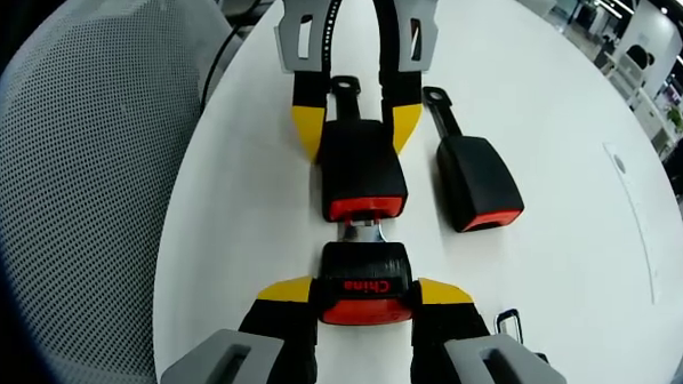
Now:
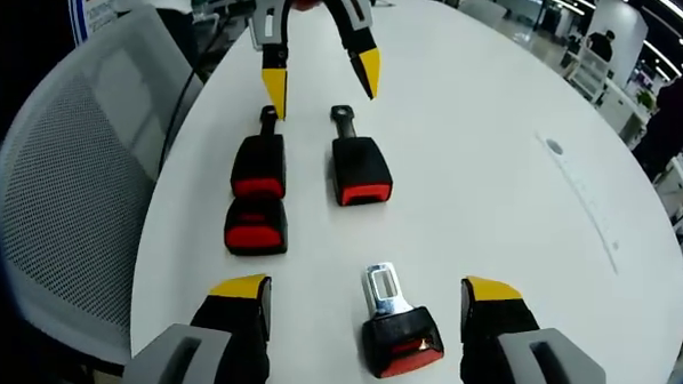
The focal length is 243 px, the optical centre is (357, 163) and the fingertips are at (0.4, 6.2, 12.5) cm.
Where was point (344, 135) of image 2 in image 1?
[447, 129]
